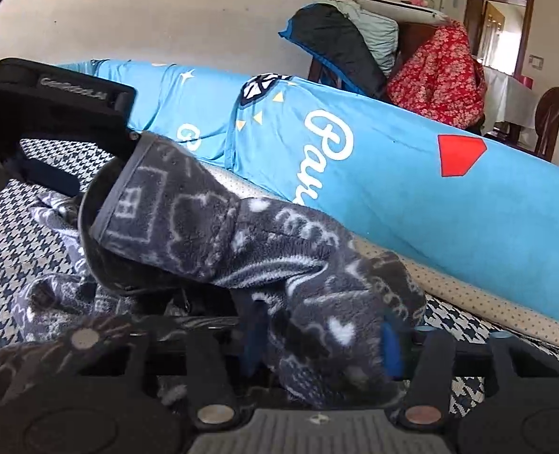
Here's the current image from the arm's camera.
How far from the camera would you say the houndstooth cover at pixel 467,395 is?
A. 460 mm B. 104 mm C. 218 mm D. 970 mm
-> C
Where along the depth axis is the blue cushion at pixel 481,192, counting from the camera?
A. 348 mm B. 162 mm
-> A
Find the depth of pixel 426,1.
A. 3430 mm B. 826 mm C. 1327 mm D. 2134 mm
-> D
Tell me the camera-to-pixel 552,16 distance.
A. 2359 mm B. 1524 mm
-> A
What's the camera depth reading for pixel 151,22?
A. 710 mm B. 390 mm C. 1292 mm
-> C
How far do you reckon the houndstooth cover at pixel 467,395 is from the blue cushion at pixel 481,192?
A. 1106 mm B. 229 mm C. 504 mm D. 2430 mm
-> B
